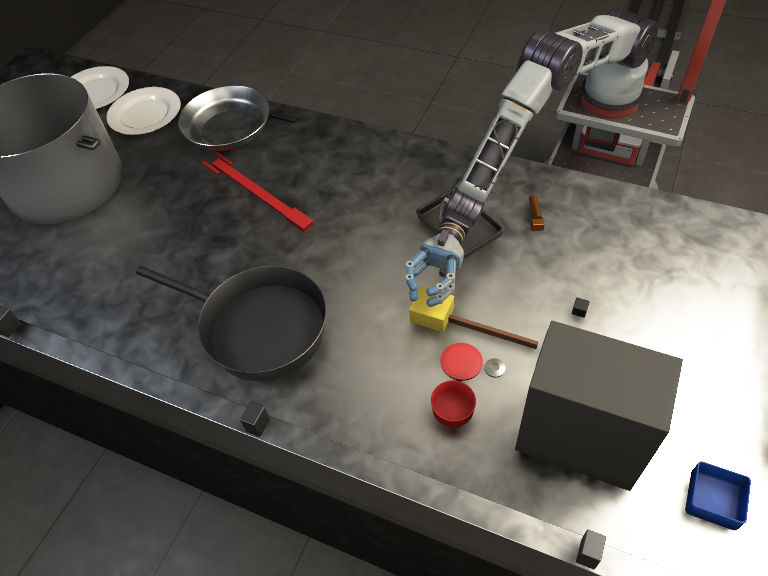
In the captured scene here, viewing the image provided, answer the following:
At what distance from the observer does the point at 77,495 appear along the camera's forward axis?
2209 millimetres

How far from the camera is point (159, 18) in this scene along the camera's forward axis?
12.958 feet

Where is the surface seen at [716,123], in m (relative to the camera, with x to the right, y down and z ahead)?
(1.548, -0.766, 3.082)

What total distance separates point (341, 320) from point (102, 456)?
1288 mm

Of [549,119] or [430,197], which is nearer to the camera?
[430,197]

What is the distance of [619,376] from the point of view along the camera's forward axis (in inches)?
42.38

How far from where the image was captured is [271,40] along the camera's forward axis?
373.3 centimetres

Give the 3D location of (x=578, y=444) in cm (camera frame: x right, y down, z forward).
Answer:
(34.1, 27.5, 116.1)

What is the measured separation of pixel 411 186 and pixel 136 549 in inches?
56.34

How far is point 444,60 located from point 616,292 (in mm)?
2370

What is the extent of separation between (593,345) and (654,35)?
1.035 metres

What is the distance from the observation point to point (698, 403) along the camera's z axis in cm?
131.7

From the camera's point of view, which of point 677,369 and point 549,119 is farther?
point 549,119

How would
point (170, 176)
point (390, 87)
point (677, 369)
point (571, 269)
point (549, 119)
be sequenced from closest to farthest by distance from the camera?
point (677, 369), point (571, 269), point (170, 176), point (549, 119), point (390, 87)

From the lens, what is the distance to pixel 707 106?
3156mm

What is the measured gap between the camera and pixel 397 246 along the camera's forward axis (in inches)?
63.51

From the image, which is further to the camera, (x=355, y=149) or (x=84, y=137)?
(x=355, y=149)

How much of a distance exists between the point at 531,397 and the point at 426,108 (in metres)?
2.435

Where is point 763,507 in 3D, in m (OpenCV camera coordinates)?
(0.682, 0.395, 1.190)

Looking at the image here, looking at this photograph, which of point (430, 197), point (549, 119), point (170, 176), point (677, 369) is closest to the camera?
point (677, 369)

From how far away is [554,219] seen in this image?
5.352 ft

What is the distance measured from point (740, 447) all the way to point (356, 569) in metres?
1.204

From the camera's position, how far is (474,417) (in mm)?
1331
